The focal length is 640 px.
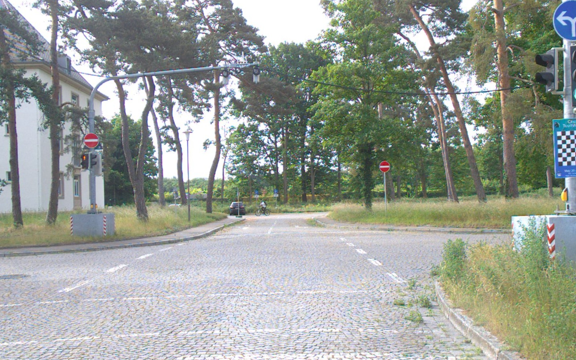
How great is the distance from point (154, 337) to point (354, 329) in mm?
2331

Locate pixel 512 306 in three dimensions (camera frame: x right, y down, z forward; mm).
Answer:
(2531, 1353, 7081)

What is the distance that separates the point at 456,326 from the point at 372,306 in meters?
1.58

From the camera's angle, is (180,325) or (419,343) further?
(180,325)

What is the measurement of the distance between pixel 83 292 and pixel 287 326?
17.1 ft

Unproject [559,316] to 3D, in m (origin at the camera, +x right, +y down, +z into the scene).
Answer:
(2.61, 1.25, 6.02)

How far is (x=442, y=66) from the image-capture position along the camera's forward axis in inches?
1543

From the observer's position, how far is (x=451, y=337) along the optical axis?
23.4 feet

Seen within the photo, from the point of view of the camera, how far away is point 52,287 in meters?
12.2

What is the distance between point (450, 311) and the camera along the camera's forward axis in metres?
8.25

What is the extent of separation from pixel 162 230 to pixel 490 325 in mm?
25493

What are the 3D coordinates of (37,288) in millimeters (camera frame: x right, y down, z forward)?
(-4812, 1983, 12326)

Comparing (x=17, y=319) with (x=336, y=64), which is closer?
(x=17, y=319)

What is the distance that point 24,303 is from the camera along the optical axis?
1069cm

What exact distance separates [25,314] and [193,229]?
25.6 m

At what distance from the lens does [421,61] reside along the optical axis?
41.7 meters

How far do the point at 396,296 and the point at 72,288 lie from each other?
6.07 m

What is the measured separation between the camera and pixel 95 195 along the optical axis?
63165 mm

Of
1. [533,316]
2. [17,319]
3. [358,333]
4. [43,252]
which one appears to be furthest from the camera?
[43,252]

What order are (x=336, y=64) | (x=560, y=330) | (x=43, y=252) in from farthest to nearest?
(x=336, y=64) > (x=43, y=252) > (x=560, y=330)

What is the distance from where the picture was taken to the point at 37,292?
38.3ft

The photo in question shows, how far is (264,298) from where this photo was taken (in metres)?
9.97

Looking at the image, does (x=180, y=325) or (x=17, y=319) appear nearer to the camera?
(x=180, y=325)
